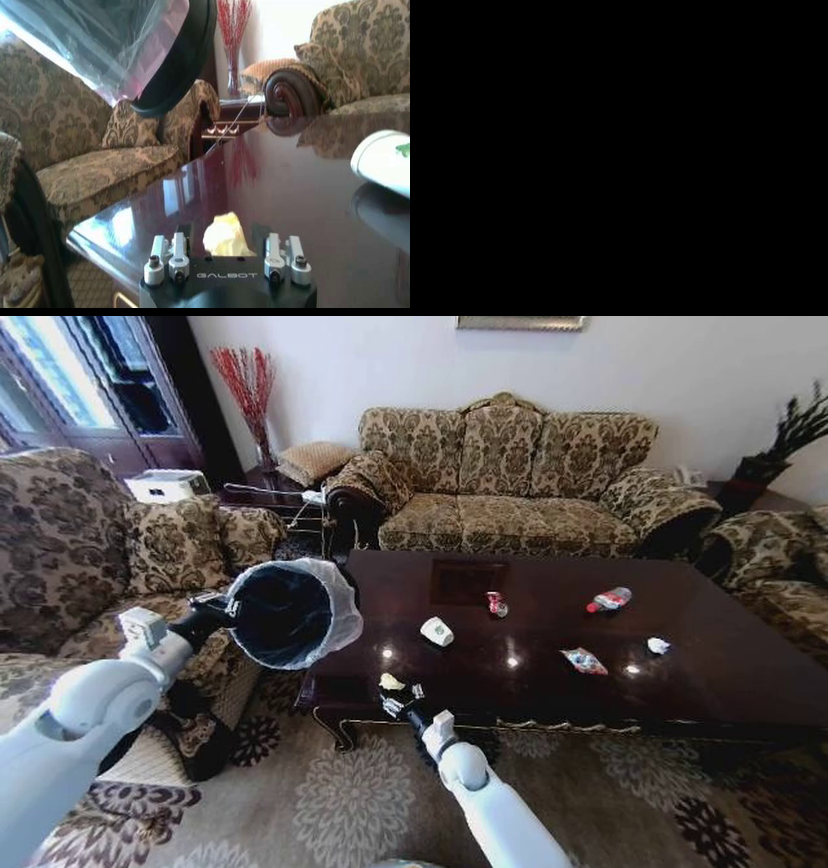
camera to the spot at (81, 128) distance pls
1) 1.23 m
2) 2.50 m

1

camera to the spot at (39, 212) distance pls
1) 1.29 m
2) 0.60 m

2

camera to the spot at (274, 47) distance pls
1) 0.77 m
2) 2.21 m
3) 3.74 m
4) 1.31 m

2

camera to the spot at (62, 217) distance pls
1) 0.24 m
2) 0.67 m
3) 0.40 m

2

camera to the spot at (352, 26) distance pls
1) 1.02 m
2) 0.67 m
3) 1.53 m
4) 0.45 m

3

